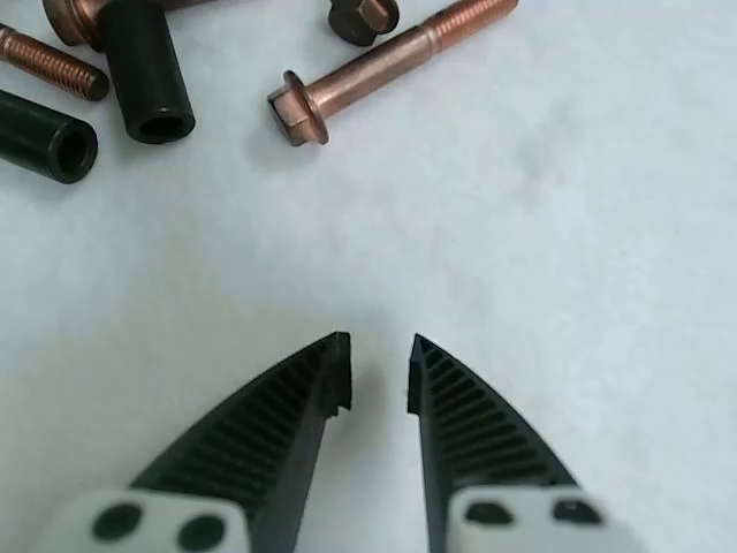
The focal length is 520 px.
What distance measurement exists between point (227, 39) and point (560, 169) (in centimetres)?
10.1

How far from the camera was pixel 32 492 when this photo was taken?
0.449ft

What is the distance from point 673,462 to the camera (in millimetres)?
129

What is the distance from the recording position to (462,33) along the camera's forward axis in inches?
5.62

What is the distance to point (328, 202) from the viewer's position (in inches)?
5.62

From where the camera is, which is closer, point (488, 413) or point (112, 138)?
point (488, 413)

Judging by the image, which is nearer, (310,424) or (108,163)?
(310,424)

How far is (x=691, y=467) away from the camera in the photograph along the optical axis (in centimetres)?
12.9

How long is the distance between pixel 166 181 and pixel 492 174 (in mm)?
90

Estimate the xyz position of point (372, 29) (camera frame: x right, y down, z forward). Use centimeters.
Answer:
(-0.2, -6.6, 13.9)

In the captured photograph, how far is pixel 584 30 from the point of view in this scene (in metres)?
0.145

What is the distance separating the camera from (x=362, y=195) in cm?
14.3

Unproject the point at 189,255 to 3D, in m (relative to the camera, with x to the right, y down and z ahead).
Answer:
(-0.052, -0.006, 0.143)

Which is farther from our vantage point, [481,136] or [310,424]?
[481,136]

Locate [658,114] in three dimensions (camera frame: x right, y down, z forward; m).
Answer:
(0.076, -0.044, 0.141)

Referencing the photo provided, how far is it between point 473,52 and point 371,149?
0.040 meters

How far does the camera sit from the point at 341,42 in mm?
148

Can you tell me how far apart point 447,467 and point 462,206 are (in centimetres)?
7.4

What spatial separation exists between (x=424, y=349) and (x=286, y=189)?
59mm

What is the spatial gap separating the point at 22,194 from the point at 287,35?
8.7cm

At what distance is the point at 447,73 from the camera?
0.145 meters
